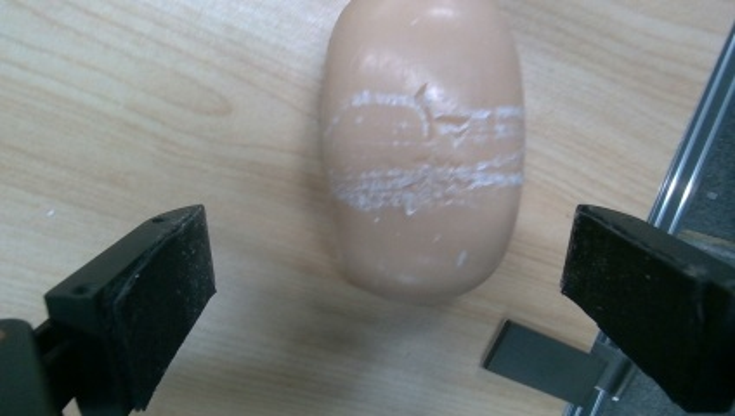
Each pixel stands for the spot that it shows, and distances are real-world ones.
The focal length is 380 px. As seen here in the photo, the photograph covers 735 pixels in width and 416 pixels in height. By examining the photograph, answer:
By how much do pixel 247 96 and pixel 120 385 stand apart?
8.5cm

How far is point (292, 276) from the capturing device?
0.13 m

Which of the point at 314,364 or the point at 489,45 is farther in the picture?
the point at 314,364

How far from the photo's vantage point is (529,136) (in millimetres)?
126

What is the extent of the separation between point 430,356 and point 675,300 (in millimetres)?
86

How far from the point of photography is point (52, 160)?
11.5 centimetres

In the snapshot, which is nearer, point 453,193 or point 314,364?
point 453,193

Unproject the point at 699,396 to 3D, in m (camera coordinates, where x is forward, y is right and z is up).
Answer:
(0.062, 0.055, -0.031)

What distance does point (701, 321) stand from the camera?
6.0 cm

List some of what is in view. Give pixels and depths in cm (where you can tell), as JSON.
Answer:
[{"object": "soap bar", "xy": [423, 148], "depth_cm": 9.6}, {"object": "metal rail", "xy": [692, 148]}]

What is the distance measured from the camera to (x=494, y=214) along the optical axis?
0.335 feet

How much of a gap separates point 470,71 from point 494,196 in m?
0.03

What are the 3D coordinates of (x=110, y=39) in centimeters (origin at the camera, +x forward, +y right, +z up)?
(11.1, -7.6, 5.0)

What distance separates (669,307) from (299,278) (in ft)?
0.32

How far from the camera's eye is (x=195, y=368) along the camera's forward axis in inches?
5.12

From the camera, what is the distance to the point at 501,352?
136mm

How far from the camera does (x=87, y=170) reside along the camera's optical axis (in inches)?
4.57
